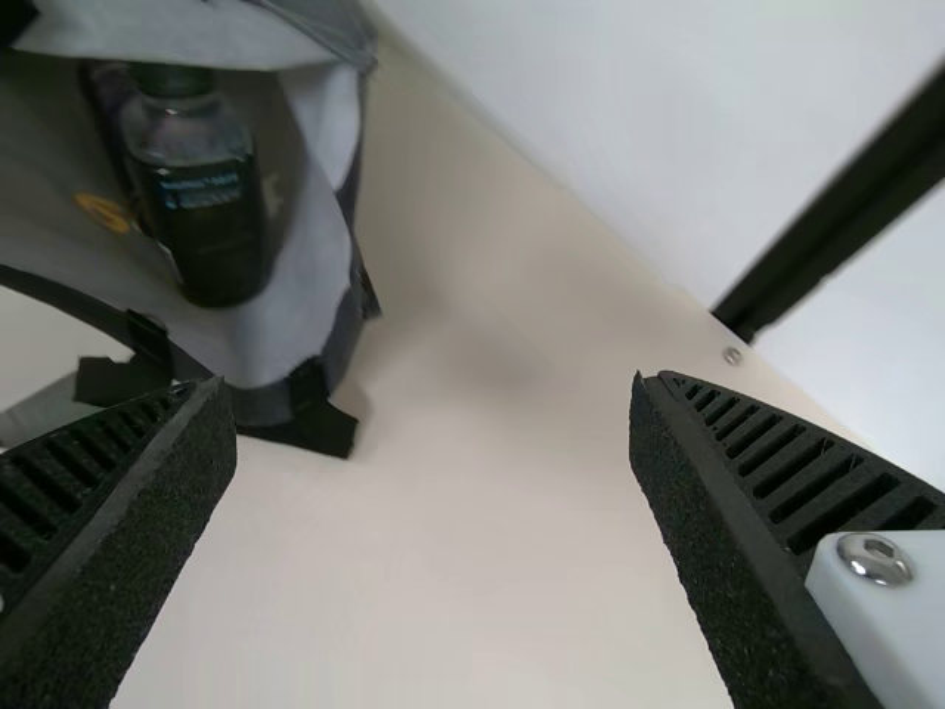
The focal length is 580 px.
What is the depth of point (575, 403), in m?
0.41
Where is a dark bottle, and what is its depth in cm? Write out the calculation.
Location: (192, 155)
Endpoints: (139, 192), (257, 173)
Size in pixels = √((257 − 139)² + (192 − 173)²) = 120 px
Real size ≈ 6.5 cm
Distance from the camera = focal length × real size ÷ size in pixels = 580 × 6.5 ÷ 120 = 31.4 cm
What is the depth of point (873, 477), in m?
0.08
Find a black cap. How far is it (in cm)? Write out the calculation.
Location: (158, 80)
Endpoints: (133, 80), (213, 80)
Size in pixels = 213 − 133 = 80 px
Real size ≈ 3.8 cm
Distance from the camera = focal length × real size ÷ size in pixels = 580 × 3.8 ÷ 80 = 27.6 cm
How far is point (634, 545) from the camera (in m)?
0.37
